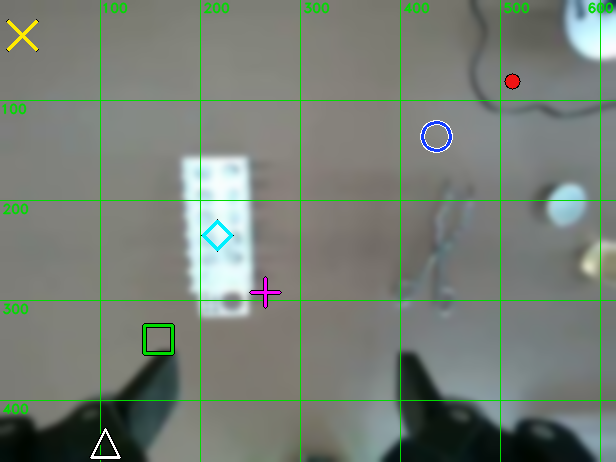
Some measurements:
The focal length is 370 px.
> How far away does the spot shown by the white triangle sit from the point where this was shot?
Close to 3.2 inches.
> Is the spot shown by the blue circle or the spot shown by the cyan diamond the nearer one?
That would be the spot shown by the cyan diamond.
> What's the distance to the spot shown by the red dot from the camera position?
Estimated at 23.1 inches.
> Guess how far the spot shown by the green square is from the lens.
Approximately 25.1 inches.
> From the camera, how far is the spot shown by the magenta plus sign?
It's roughly 25.0 inches from the lens.
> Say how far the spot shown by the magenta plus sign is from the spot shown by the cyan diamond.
Estimated: 6.5 inches.
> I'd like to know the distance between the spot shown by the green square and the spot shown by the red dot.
About 28.4 inches, straight-line.
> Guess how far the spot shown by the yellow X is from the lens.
That's 20.4 inches.
